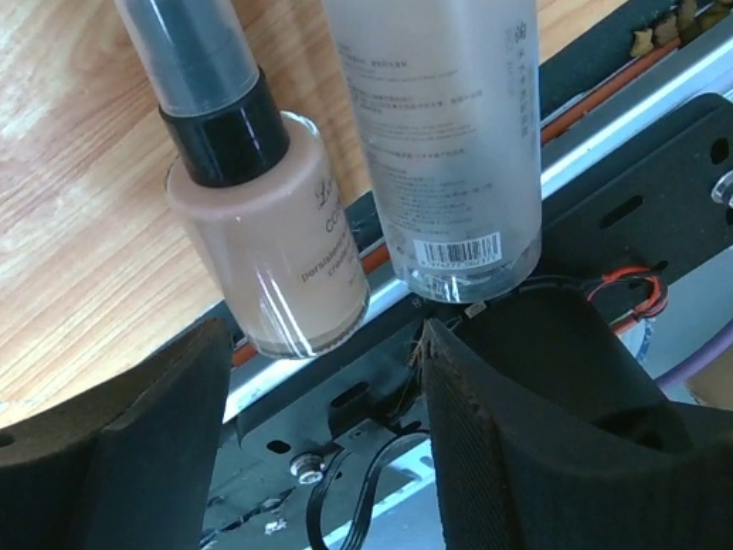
I need to move sideways to line up with the beige bottle at column 268, row 226, and the move is 1cm left.
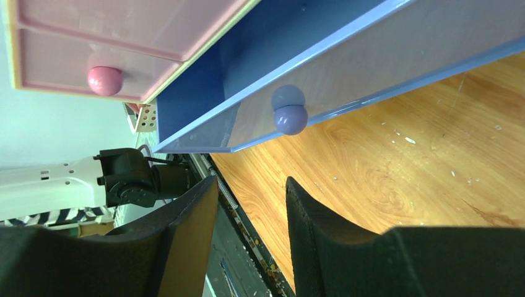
I need to move sideways to line up with the pulled-out purple drawer at column 372, row 61, and the move is 5cm right.
